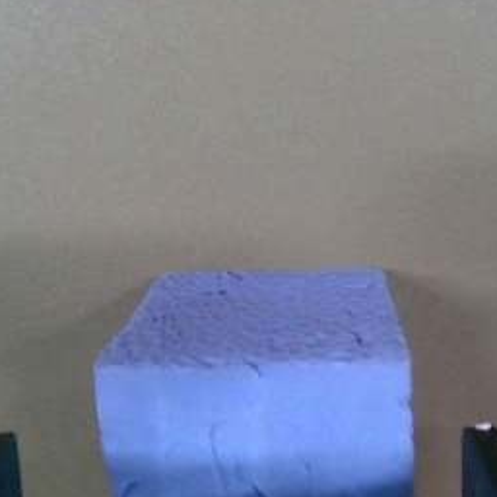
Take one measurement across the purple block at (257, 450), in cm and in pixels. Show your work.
Actual size ~ 5.8 cm
Edge pixels: (104, 453), (411, 448)
Apparent size = sqrt((411 - 104)**2 + (453 - 448)**2) = 307 px
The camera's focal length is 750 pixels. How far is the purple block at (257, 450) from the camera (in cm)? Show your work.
Distance from the camera = focal length * actual size / apparent size = 750 * 5.8 / 307 = 14.2 cm
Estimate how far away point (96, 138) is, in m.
0.196
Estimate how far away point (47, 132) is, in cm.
19.6
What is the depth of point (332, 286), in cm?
18.5
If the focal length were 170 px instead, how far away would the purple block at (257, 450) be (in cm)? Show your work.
Distance from the camera = focal length * actual size / apparent size = 170 * 5.8 / 307 = 3.2 cm
